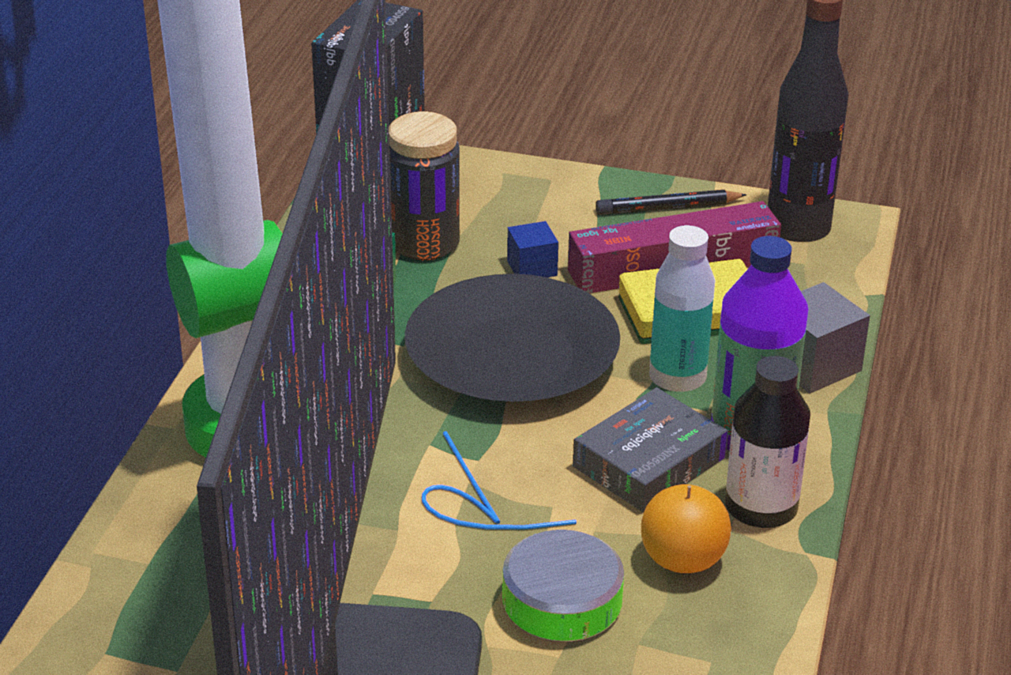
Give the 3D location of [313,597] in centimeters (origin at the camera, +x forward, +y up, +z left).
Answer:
(110.4, -14.8, 10.9)

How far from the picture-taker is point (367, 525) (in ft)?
4.729

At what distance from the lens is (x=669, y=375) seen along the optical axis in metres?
1.569

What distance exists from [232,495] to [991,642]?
1.696 metres

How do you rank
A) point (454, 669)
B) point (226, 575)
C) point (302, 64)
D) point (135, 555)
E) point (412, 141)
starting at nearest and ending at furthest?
point (226, 575) → point (454, 669) → point (135, 555) → point (412, 141) → point (302, 64)

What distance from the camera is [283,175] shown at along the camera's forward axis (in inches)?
127.09

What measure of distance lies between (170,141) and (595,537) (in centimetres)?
209.3

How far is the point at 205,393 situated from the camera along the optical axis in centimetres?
151.1

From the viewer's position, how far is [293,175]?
323.0 cm

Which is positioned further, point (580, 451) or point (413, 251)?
point (413, 251)

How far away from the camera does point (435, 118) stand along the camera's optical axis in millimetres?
1689

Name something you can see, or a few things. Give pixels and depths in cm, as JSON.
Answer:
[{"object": "can", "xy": [562, 585], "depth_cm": 134.1}, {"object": "box", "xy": [649, 448], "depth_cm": 147.2}]

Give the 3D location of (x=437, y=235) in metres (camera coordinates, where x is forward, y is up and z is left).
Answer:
(1.706, 0.090, 0.059)

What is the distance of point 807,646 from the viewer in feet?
4.412

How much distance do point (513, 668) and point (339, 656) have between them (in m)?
0.119

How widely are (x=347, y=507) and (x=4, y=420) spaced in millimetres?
641

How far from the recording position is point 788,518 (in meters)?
1.446

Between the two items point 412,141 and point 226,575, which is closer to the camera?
point 226,575
